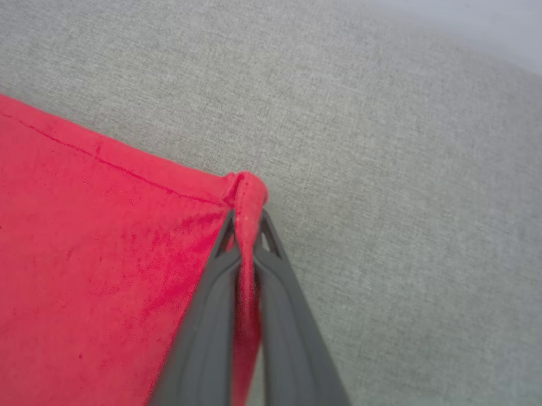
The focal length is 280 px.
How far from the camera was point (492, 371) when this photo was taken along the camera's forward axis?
15.7 cm

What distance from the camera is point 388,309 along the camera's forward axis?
0.503 ft

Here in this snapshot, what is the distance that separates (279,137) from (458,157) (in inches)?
4.64

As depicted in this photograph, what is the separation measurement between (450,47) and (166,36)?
213 millimetres

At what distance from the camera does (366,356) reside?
0.479 feet

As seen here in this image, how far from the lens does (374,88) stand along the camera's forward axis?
190mm

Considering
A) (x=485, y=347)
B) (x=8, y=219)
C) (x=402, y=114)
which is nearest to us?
(x=8, y=219)

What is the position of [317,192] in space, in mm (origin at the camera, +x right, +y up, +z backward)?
(26, 6, -161)

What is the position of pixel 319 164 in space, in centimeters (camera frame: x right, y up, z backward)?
(2.8, 2.3, -16.6)

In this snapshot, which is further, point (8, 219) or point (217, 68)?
point (217, 68)

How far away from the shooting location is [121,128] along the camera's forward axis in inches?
5.91

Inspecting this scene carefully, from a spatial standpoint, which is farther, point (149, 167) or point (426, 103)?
point (426, 103)

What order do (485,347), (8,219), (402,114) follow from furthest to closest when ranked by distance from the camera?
(402,114) > (485,347) > (8,219)

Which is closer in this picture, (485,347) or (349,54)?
(485,347)

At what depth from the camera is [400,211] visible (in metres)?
0.168

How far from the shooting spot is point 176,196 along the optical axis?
14.3 cm

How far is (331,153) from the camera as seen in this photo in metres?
0.170

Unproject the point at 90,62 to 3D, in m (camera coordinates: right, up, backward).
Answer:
(-0.113, 0.088, -0.159)

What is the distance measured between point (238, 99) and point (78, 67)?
101 mm

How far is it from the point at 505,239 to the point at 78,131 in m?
0.260

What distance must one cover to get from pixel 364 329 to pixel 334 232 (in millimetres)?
52

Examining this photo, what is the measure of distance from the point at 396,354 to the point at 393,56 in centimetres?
19.4

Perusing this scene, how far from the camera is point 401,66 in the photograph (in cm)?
20.1
